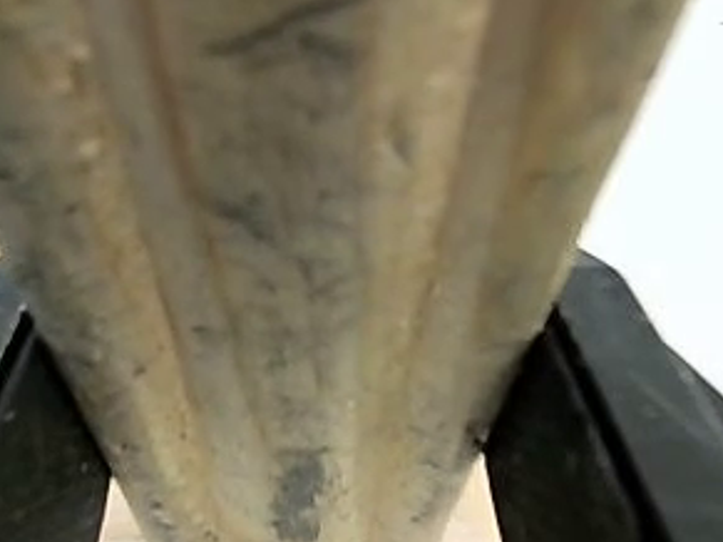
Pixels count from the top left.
Seen from the camera, the leg at pixel (257, 45) lies at a depth of 4.5 centimeters.
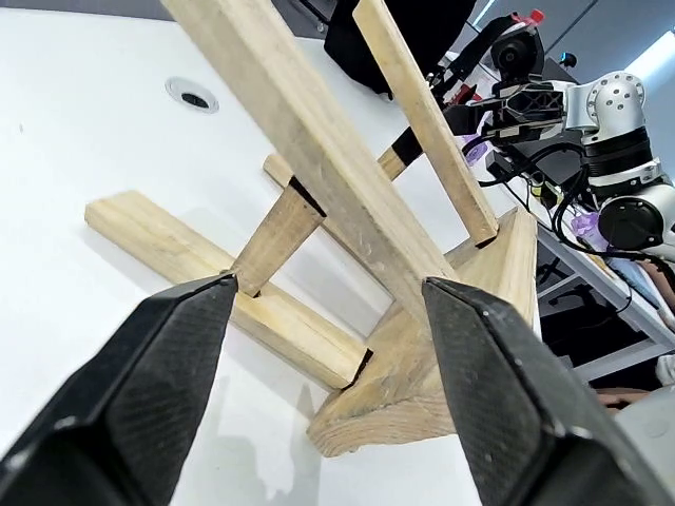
Seen from the camera, the crossbar at pixel (277, 226) lies at a depth of 18.5 centimeters.
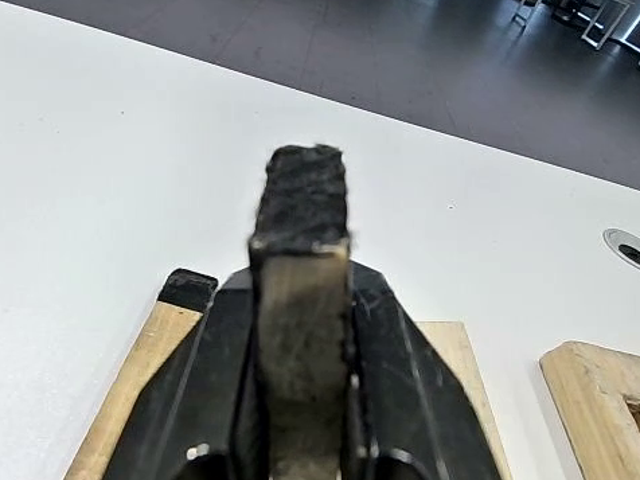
Seen from the camera, the black-tipped stick at pixel (305, 195) lies at a depth of 6.4 centimeters.
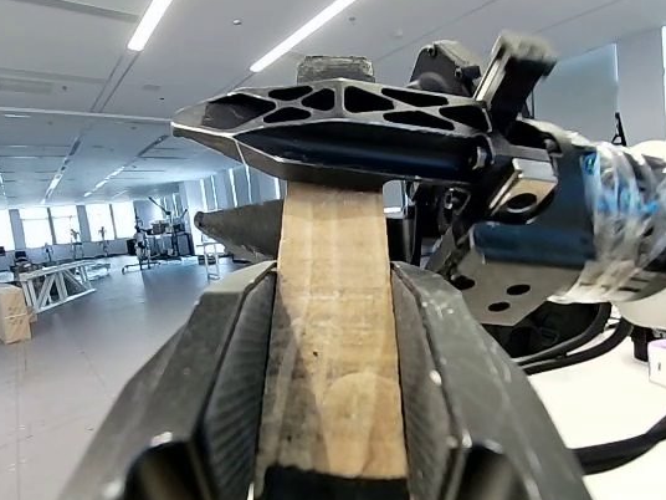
Seen from the camera, the slanting wooden leg at pixel (332, 260) lies at a depth of 9.9 centimeters.
